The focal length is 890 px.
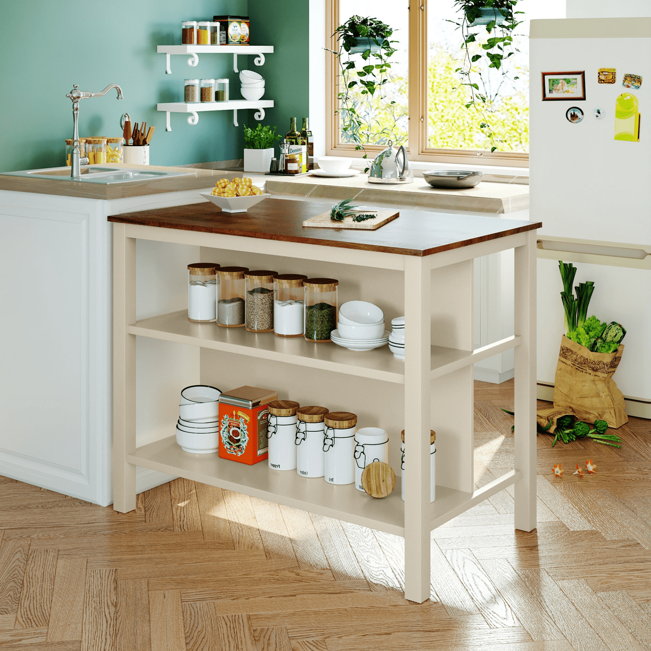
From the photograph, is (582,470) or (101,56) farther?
(101,56)

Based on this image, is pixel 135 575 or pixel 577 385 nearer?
pixel 135 575

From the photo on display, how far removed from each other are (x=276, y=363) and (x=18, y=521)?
99 centimetres

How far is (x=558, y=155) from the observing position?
3840 mm

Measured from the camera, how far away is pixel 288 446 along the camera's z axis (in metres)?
2.79

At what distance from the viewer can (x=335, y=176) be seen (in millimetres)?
5027

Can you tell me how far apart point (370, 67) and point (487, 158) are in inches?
36.1

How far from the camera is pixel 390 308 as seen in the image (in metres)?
2.79

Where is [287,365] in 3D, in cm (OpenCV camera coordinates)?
(-13, 14, 304)

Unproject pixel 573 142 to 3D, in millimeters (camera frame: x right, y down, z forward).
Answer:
(1057, -781, 3795)

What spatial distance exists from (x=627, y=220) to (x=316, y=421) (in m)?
1.81

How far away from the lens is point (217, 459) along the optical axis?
9.57 feet

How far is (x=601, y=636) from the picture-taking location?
2227mm

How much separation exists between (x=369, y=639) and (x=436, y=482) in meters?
0.61

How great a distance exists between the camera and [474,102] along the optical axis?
4.98 metres

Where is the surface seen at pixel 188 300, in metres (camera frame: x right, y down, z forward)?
(-0.46, -0.08, 3.01)

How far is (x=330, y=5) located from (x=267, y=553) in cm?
387

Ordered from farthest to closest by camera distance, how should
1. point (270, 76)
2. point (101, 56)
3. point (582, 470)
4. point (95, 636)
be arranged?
point (270, 76) → point (101, 56) → point (582, 470) → point (95, 636)

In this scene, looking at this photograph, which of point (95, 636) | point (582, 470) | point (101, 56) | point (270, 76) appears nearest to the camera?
point (95, 636)

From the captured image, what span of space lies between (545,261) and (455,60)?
1630mm

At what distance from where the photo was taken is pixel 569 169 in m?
3.83

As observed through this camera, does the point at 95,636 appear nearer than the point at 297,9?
Yes

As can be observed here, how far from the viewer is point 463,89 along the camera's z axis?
507cm
